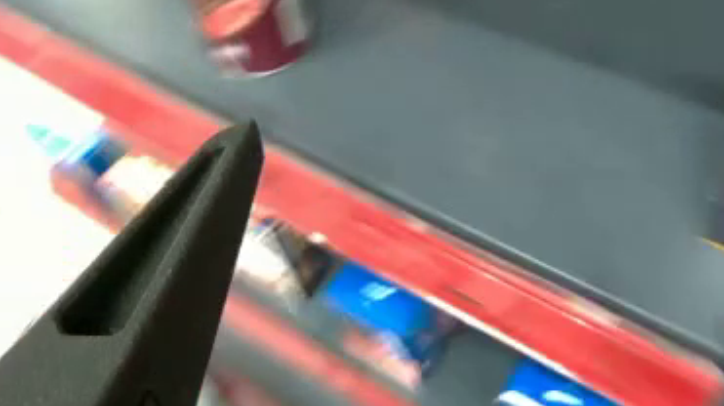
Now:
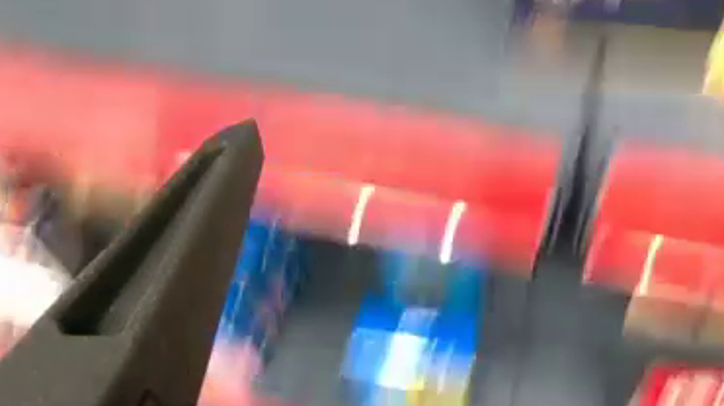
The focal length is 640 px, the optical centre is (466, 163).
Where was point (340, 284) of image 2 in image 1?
hidden
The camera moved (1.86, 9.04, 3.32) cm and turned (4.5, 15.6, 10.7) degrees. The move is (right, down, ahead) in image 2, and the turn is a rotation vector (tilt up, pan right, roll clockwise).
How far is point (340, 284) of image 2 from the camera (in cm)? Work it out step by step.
Match in image 1: hidden, so can't triangulate
Estimated depth ≈ 65.3 cm
